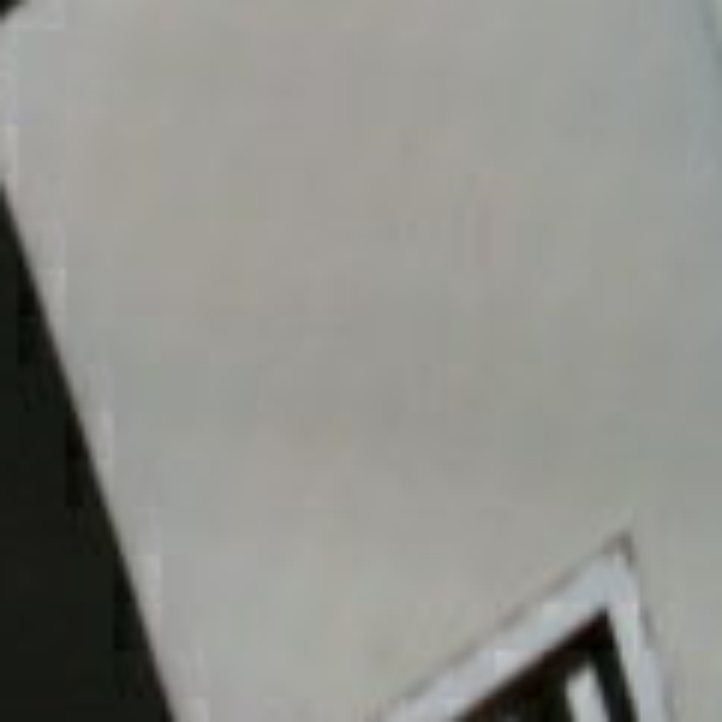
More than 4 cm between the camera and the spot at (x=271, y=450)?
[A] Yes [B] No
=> A
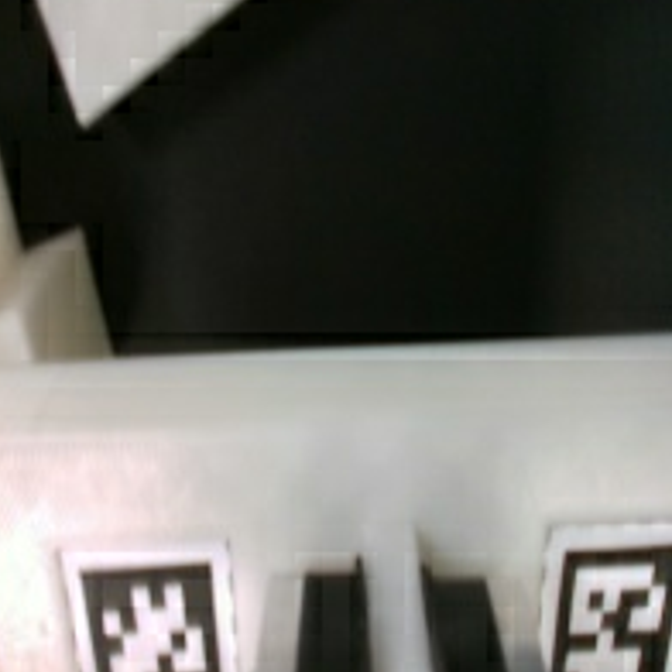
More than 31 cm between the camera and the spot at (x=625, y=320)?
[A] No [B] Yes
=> A
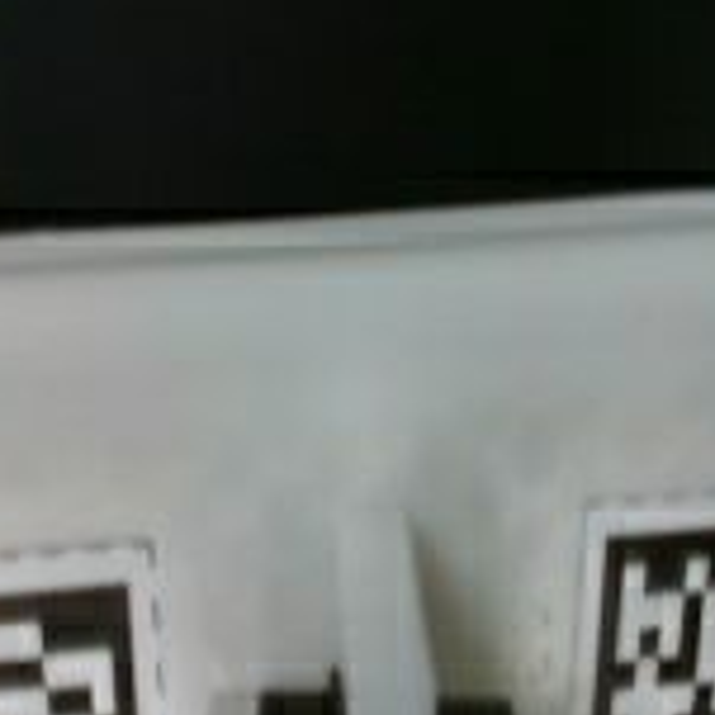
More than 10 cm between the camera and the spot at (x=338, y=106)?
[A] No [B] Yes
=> B
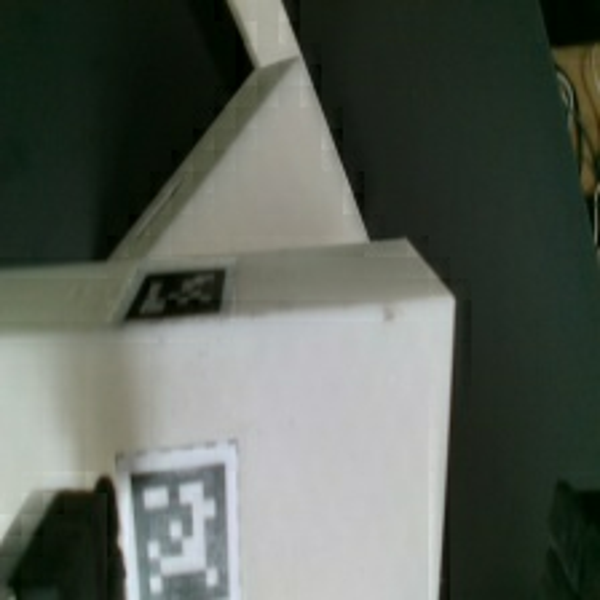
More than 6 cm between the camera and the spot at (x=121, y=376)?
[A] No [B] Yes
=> B
